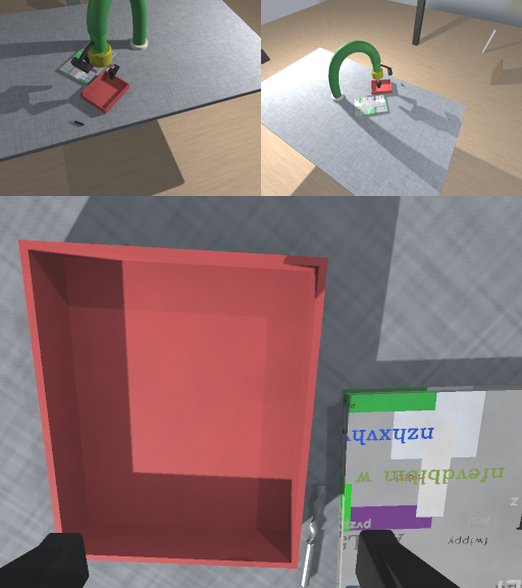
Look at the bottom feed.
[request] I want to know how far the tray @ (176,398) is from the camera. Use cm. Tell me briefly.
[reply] Around 18.7cm.
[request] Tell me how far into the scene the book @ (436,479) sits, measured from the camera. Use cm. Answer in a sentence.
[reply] I'd say 19.1cm.
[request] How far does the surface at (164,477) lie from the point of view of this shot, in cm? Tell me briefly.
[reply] Maybe 19.9cm.
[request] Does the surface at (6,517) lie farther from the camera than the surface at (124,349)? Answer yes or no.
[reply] yes
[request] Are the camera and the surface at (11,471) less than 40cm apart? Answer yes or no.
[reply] yes
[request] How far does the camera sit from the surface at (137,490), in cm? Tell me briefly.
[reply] Looks like 20.2cm.
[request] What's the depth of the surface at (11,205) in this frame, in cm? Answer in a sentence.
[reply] The depth is 16.4cm.
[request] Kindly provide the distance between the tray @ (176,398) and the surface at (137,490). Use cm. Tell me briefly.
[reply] Approximately 6.3cm.
